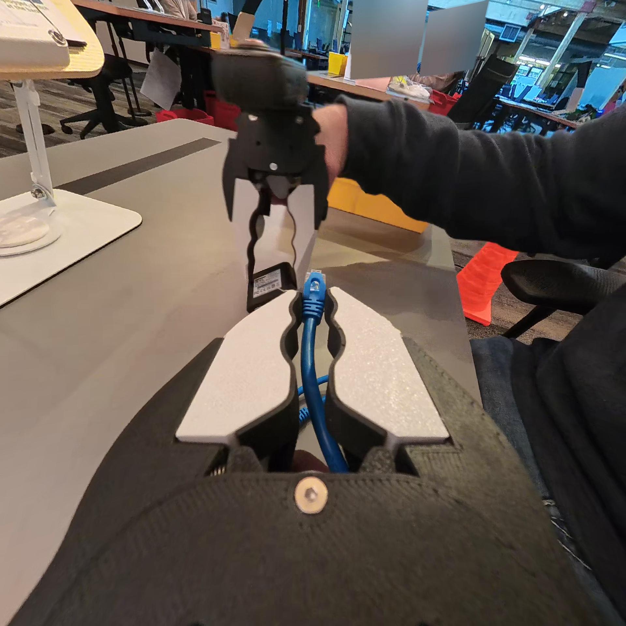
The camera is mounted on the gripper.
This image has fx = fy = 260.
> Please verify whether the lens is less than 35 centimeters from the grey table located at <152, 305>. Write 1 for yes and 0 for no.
1
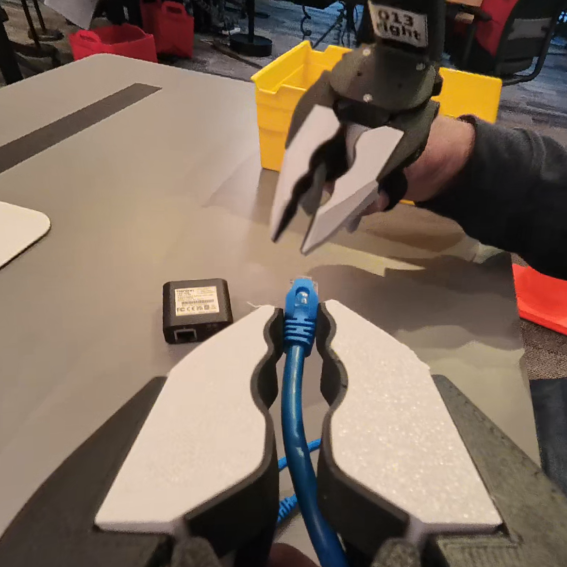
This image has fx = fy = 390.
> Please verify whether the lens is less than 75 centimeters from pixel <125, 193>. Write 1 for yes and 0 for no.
1
